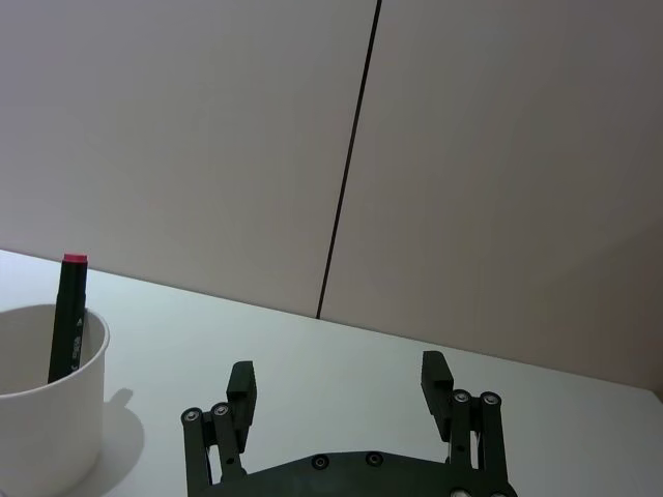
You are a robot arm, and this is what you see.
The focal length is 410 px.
Does the spot at (605, 152) appear closer to the camera than the spot at (617, 283) in this picture? Yes or no?
Yes
Tell me how far it is between the spot at (540, 419) and the spot at (579, 212).
0.226 m
What distance is the spot at (164, 326) from the camera at?
0.458 m
Is the spot at (579, 212) less than 0.2 m away from where the picture was taken? Yes or no?
No
Estimate how far the spot at (429, 430) lies from the spot at (36, 166) in the physical scene.
0.526 m
